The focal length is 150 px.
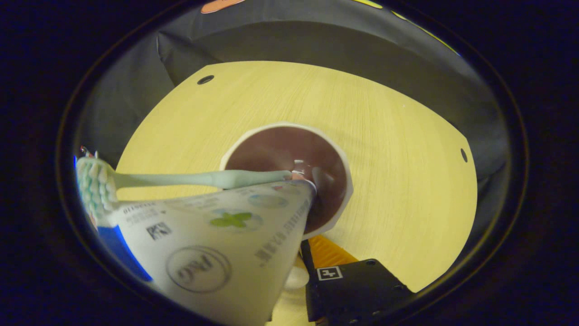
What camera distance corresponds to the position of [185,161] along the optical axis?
18.4 centimetres

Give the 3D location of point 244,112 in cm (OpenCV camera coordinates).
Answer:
(-7.7, -10.2, 21.3)

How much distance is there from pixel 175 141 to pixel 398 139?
1.306 ft

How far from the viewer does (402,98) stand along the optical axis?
0.242 m

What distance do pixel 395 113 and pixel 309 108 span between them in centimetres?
18.5

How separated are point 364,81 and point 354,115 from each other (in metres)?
0.153

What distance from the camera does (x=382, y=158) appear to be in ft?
0.604

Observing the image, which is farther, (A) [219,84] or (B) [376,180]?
(A) [219,84]

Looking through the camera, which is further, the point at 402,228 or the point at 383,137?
the point at 383,137

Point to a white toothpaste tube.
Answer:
(217, 235)

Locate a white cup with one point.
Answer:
(337,158)

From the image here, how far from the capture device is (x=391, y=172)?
0.175 metres

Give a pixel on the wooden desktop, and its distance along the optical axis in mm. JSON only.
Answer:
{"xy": [398, 149], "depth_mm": 190}

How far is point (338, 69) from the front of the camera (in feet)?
0.910

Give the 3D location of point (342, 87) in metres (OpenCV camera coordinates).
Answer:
(0.102, -0.181, 0.238)

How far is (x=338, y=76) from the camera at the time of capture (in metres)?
0.256

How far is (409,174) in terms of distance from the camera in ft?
0.569

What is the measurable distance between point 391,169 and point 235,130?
0.242m

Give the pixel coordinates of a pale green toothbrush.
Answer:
[190, 179]

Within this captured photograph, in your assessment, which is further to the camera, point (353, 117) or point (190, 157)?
point (353, 117)

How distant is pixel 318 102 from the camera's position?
220 mm
